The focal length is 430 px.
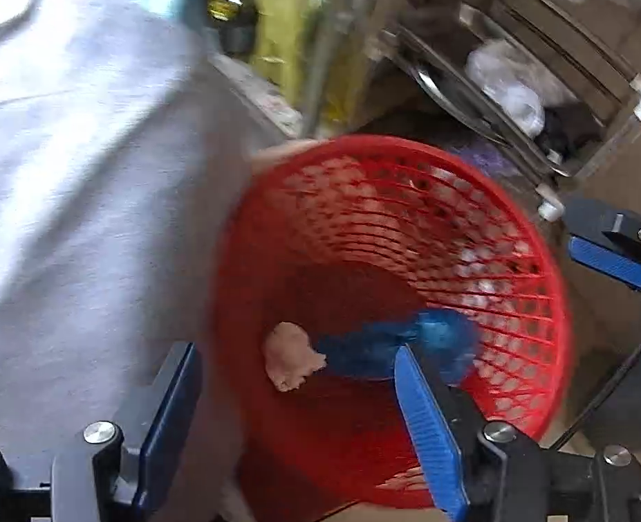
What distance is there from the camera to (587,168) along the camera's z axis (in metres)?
0.401

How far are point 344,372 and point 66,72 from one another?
0.283 metres

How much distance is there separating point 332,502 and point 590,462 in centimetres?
28.8

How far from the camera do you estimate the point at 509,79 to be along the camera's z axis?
1.517ft

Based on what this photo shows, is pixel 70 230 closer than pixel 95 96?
Yes

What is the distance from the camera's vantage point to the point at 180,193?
0.182 meters

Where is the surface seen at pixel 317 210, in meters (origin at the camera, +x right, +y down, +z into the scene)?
(-0.003, -0.038, 0.324)

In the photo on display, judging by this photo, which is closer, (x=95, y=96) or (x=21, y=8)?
(x=95, y=96)

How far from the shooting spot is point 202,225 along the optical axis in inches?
7.50

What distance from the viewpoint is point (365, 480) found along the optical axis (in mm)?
205

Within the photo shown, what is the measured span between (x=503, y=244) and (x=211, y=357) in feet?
0.758

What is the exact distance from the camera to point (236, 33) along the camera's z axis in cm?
73.8

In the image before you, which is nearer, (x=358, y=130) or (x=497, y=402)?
(x=497, y=402)

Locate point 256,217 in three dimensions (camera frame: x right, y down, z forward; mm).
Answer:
(-39, -27, 259)

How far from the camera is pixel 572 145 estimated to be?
433 mm

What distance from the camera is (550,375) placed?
0.828 ft

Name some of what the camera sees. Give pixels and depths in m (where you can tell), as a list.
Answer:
- pale scrap (291, 357): 0.301 m
- metal rack (575, 30): 0.312 m
- red mesh basket (504, 252)
- crumpled blue wrapper (386, 345)

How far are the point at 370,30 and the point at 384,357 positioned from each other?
1.362 ft
